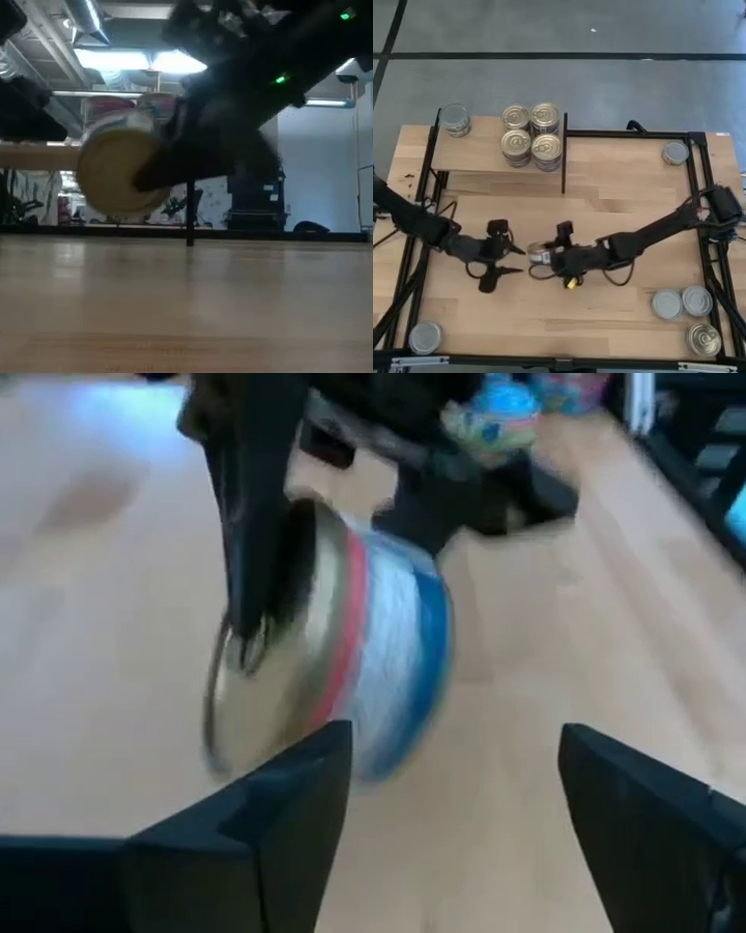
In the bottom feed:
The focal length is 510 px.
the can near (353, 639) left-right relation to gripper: Left.
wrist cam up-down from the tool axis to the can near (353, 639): Up 14 mm.
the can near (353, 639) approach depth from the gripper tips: 31 mm.
